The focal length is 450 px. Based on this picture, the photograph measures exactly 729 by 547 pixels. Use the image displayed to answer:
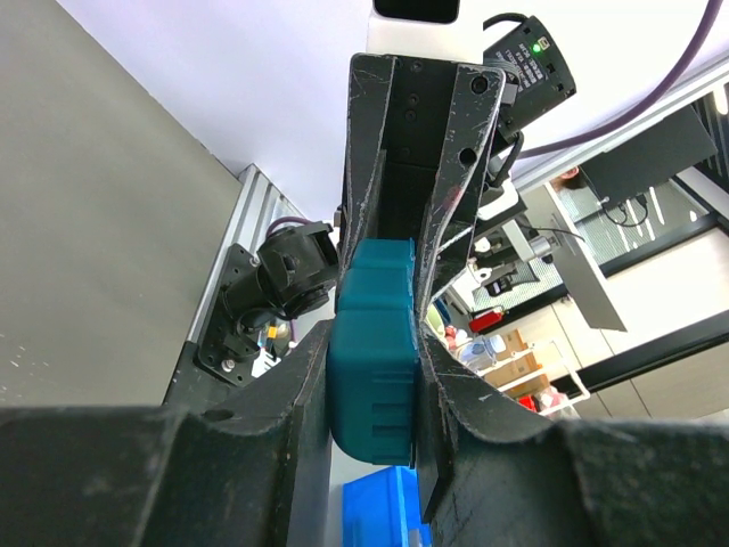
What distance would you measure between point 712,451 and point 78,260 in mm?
458

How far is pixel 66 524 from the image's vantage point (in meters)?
0.03

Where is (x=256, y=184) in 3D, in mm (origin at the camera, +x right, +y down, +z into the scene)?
(-189, -150, 739)

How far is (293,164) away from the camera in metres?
0.77

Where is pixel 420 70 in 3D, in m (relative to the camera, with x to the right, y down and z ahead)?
(0.024, -0.097, 0.211)

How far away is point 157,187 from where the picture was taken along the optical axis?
0.53 m

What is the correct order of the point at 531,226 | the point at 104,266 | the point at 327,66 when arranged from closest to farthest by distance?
the point at 104,266
the point at 327,66
the point at 531,226

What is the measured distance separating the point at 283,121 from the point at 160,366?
44.6 centimetres

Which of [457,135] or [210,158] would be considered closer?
[457,135]

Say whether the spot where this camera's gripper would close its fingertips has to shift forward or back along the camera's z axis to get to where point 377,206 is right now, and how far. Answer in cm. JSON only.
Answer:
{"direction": "forward", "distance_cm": 6.6}

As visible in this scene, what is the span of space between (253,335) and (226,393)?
8.2 centimetres

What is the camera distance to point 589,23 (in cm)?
60.9

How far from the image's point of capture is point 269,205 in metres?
0.74

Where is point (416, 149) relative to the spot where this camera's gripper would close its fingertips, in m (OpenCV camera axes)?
(0.022, -0.082, 0.075)

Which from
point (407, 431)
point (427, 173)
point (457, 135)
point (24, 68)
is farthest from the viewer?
point (24, 68)

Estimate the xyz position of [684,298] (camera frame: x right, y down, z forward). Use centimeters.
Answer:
(281.6, 21.3, 395.3)

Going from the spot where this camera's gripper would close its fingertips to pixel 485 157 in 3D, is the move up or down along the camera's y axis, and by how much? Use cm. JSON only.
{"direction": "up", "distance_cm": 7.5}

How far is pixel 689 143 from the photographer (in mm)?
832

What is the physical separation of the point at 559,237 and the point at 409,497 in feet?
2.08

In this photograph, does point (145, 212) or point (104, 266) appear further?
point (145, 212)

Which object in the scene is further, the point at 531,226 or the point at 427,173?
the point at 531,226

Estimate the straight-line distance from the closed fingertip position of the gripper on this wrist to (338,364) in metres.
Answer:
0.04

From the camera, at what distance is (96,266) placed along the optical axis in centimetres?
40.4

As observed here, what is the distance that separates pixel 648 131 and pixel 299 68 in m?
0.67

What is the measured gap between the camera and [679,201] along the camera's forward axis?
13.971 ft

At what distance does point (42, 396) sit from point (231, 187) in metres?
0.42

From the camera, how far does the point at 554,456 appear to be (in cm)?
4.1
